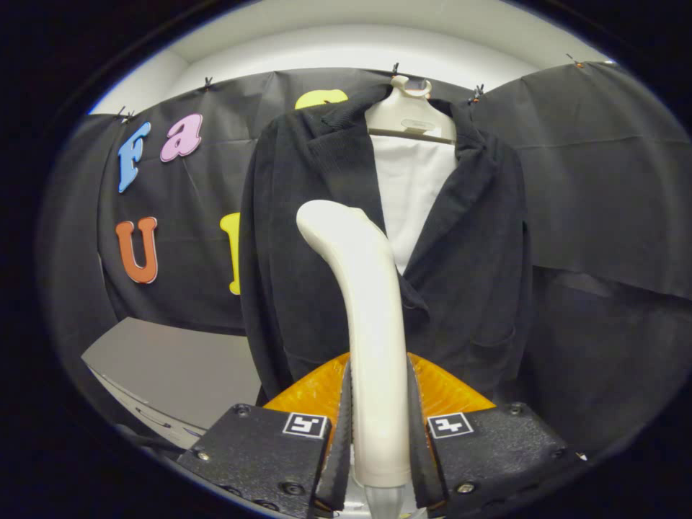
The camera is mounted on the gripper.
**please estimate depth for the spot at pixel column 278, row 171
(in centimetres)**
24.3

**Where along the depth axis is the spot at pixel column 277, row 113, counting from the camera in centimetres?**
61.0

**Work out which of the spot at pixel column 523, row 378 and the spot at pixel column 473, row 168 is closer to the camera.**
spot at pixel column 473, row 168

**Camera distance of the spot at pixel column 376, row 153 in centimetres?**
24.4

